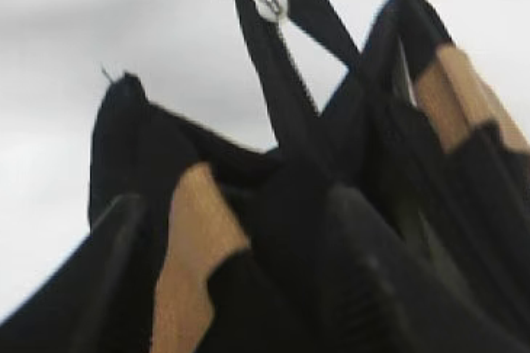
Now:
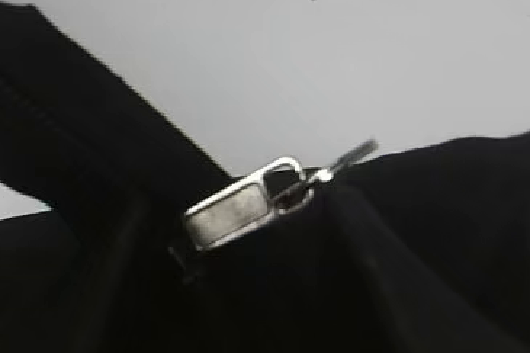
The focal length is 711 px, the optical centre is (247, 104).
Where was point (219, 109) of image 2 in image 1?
[255, 97]
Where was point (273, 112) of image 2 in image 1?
hidden
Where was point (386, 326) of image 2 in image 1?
on the gripper
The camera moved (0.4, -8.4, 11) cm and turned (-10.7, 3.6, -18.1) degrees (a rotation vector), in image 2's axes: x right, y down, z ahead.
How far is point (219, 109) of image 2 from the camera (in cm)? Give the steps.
In image 1: (255, 97)
Lens distortion: small
With the camera's turn undone = (255, 97) rotated by (10.7, -3.6, 18.1) degrees = (234, -40)
Disparity in y = -40 − 109 = -149 px
Pixels from centre = -40 − 104 = -144 px
Depth = (focal length × move down − pixels from centre × move ahead) / disparity = (711 × (-8.4) − (-144) × 11) / (-149) = (-5972.4 − (-1584)) / (-149) = -4388.4 / (-149) = 29.5 cm
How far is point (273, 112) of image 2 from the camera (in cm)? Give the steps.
In image 1: hidden, so can't triangulate
Depth ≈ 30.0 cm
